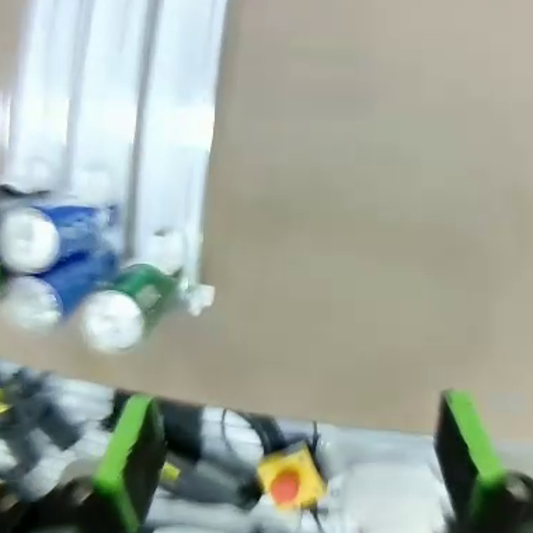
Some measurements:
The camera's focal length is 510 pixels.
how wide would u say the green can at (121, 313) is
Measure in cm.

4.5 cm

